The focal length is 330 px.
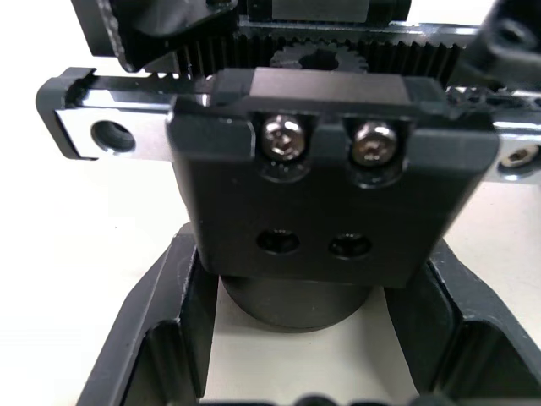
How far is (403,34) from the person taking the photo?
0.200ft

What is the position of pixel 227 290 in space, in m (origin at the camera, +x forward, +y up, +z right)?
(0.088, -0.024, -0.010)

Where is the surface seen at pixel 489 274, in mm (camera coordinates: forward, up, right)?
(94, -21, 63)

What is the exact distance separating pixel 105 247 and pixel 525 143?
106 mm

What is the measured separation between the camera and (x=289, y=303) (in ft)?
0.239

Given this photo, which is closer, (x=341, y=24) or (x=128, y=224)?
(x=341, y=24)

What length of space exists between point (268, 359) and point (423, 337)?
3.6cm

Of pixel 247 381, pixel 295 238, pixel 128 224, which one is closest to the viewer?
pixel 295 238

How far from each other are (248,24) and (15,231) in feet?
0.329

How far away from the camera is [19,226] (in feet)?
0.358

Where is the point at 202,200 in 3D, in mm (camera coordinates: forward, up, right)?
(51, 0, -10)

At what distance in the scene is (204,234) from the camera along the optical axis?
0.054 m

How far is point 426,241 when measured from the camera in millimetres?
52

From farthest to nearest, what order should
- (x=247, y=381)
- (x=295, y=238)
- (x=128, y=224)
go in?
(x=128, y=224) → (x=247, y=381) → (x=295, y=238)

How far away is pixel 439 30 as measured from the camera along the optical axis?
6.2 centimetres

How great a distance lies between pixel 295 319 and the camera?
79mm

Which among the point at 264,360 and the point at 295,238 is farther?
the point at 264,360

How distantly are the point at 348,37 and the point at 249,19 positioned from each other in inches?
0.74

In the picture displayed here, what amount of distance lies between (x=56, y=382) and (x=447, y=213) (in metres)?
0.091

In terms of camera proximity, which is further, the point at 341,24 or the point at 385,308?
the point at 385,308

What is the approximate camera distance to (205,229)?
0.176 ft

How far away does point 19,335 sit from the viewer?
85 millimetres
